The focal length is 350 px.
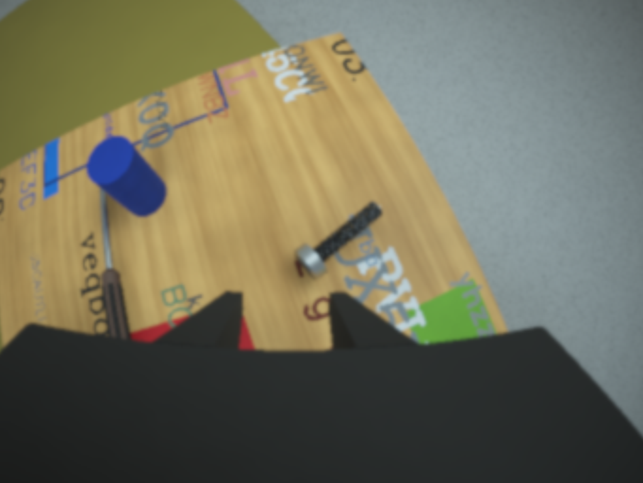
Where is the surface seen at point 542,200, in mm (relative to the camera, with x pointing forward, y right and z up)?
(898, 658, 101)

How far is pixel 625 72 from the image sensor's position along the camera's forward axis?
109.0 cm

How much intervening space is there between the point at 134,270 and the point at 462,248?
0.611 ft

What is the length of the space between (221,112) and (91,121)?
0.348 ft

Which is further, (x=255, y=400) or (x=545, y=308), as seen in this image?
(x=545, y=308)

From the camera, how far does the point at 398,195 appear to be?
19.6cm

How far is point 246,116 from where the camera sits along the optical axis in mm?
210

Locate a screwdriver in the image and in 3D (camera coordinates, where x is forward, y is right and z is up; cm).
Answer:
(112, 283), at (16.6, -11.3, -2.6)

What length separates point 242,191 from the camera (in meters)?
0.195

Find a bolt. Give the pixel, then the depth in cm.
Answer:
(336,240), 17.4 cm

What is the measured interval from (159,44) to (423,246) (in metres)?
0.252

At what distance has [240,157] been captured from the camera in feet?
0.660

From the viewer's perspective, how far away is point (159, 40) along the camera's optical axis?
233 mm

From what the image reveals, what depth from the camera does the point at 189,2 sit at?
0.813 ft

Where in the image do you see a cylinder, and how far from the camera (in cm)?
[127, 176], 15.0 cm

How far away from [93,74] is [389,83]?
0.944 m

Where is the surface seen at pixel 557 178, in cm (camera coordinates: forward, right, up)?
(92.0, 74.5, 17.3)

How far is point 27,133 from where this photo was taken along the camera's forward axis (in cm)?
20.9
